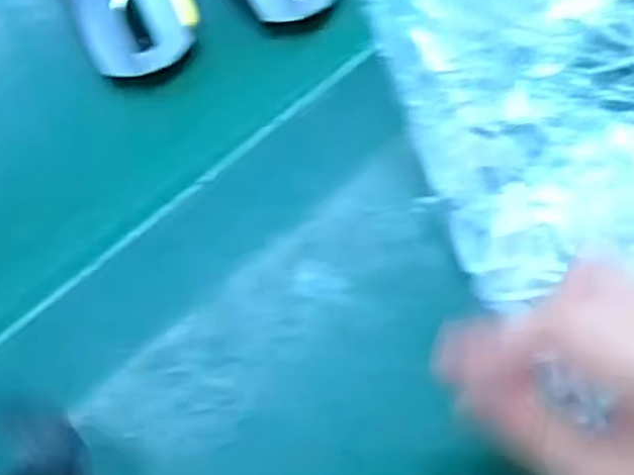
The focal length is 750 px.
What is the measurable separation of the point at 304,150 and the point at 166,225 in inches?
3.59

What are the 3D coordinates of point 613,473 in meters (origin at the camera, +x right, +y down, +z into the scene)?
(0.104, 0.083, 0.253)

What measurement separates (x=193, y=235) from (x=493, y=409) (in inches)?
8.88

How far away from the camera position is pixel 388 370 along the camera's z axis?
0.381 m

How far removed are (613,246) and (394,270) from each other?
112 millimetres

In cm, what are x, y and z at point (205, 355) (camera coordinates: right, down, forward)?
(-5.5, 6.0, 37.8)

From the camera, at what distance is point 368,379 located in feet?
1.244

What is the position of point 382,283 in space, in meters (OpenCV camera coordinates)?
(0.035, 0.025, 0.386)

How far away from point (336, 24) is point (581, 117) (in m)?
0.149

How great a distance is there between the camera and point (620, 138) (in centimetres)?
40.3

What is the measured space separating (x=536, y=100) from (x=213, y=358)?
22.4cm

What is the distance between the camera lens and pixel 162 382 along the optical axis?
36.7 centimetres

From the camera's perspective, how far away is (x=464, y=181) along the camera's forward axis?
39.6 cm

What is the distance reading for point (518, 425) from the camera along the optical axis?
255 mm

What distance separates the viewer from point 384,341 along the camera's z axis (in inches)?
15.09

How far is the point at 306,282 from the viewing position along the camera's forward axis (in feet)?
1.268

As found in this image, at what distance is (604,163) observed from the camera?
0.394 metres
